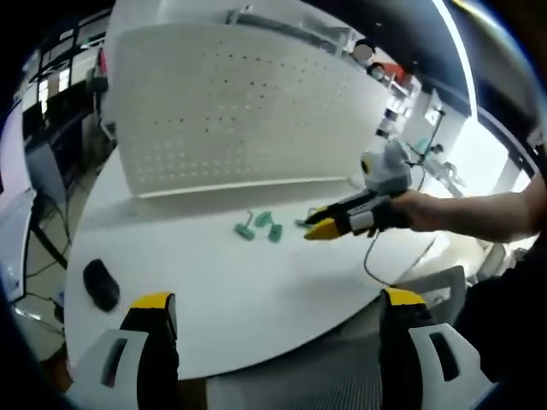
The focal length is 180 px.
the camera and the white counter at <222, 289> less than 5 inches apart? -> no
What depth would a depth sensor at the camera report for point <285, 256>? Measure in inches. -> 13.3
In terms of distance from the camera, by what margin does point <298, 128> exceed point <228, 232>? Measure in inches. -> 2.2
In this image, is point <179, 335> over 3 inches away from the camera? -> yes
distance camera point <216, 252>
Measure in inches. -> 12.2
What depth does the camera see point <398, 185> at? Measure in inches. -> 8.5
